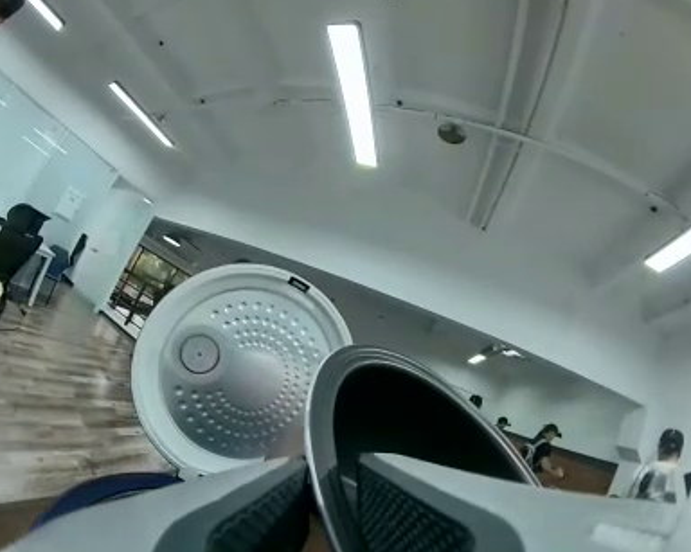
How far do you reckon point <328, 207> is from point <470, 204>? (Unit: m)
Straight line: 1.796 m.
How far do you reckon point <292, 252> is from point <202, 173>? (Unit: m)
Straight line: 2.732 m.
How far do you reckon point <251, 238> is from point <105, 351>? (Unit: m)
Straight line: 2.440 m.
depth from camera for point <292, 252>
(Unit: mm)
3558 mm.
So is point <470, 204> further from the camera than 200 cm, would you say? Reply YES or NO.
YES
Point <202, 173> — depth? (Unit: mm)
4608 mm or so.
